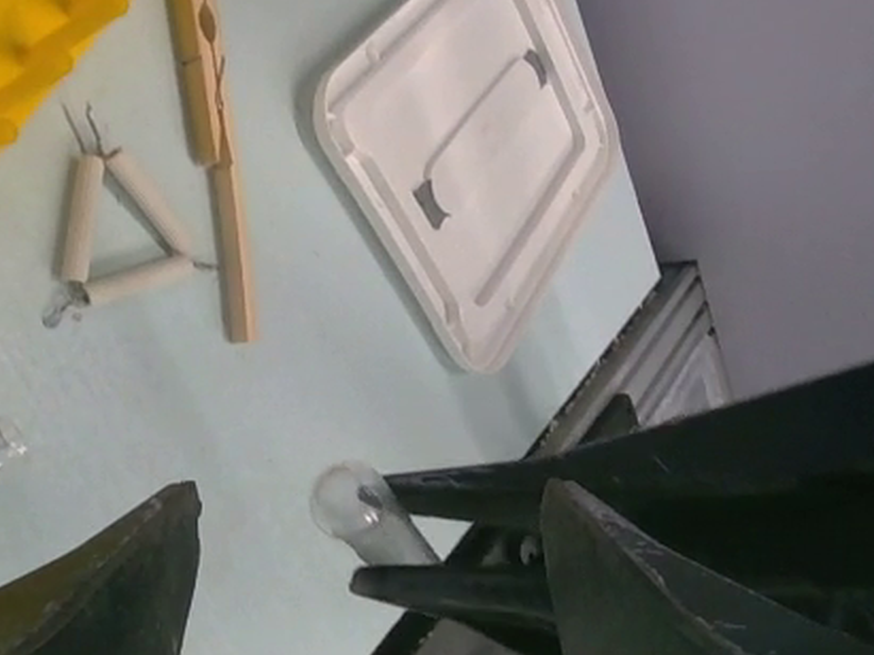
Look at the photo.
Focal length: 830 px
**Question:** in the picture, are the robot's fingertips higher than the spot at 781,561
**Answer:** yes

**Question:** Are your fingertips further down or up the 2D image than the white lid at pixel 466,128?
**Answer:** down

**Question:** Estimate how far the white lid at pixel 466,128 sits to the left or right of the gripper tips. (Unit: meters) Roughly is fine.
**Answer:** right 0.07m

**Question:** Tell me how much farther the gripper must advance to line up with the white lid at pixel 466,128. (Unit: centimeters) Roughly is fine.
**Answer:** 38cm

